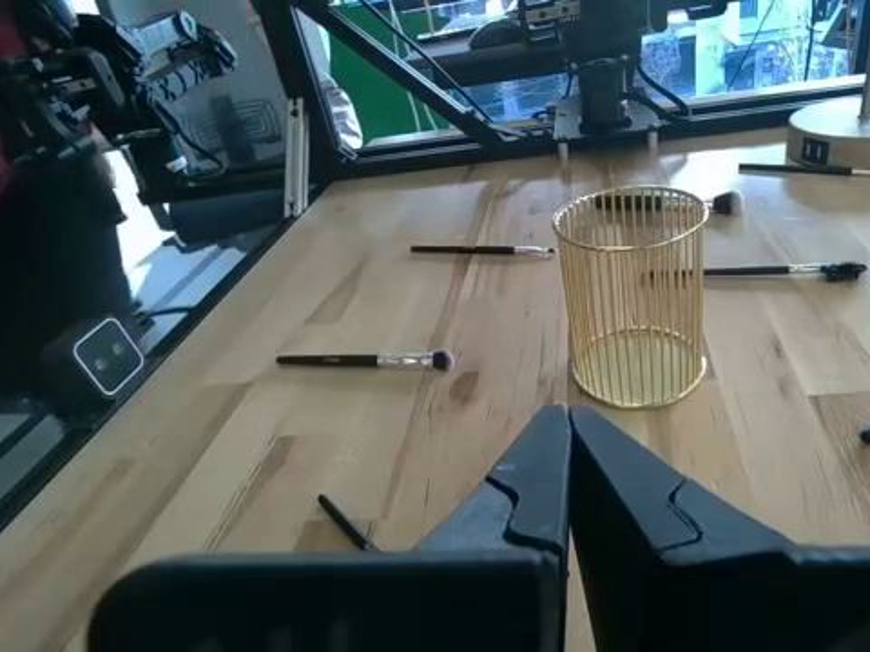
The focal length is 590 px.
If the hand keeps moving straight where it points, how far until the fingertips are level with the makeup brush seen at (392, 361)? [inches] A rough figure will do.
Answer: Depth-wise, along the approach, the makeup brush seen at (392, 361) lies in front of the fingers by 11 in.
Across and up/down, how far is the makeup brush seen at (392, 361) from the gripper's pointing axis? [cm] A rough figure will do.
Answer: The alignment correction needed for the makeup brush seen at (392, 361) in the tool frame is 10 cm to the left and 11 cm down.
